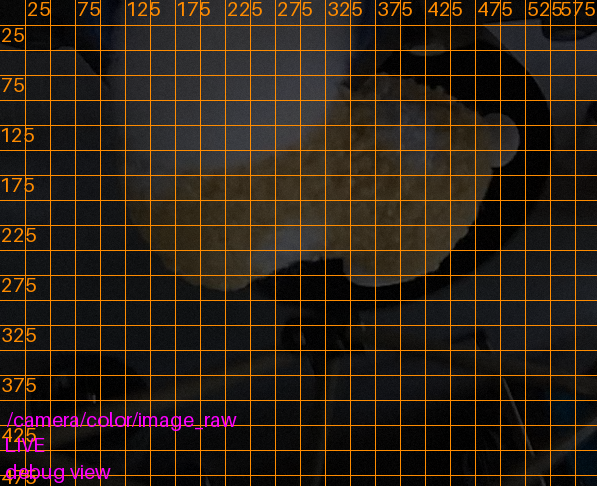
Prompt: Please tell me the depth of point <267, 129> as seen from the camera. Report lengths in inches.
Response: 5 inches.

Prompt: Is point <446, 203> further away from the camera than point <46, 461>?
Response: No.

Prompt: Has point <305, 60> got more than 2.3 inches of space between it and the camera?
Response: Yes.

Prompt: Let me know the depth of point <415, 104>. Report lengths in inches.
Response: 6 inches.

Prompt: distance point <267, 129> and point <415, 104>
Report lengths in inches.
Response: 2 inches.

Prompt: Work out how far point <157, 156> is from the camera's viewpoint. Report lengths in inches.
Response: 5 inches.

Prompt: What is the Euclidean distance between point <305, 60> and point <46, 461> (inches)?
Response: 11 inches.

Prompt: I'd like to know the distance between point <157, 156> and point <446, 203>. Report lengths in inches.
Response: 3 inches.

